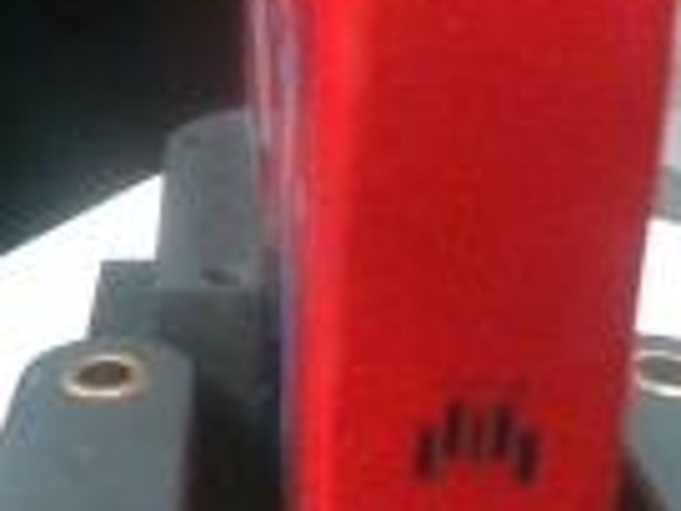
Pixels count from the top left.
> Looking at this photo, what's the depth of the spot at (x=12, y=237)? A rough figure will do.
1.4 m.
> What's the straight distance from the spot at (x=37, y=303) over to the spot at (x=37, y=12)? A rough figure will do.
0.9 m.
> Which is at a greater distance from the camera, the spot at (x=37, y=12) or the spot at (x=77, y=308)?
The spot at (x=37, y=12).
